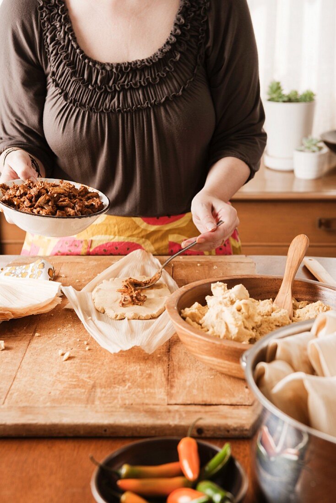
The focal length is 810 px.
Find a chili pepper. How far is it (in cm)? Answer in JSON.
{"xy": [143, 469], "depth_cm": 91.9}
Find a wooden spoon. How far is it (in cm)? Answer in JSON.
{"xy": [291, 272], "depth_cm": 127.1}
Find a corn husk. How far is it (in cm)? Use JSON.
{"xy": [123, 327], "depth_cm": 130.9}
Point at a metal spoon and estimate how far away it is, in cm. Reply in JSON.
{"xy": [168, 260], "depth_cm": 146.7}
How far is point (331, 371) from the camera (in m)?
0.964
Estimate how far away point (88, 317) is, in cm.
133.6
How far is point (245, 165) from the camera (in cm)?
164.1
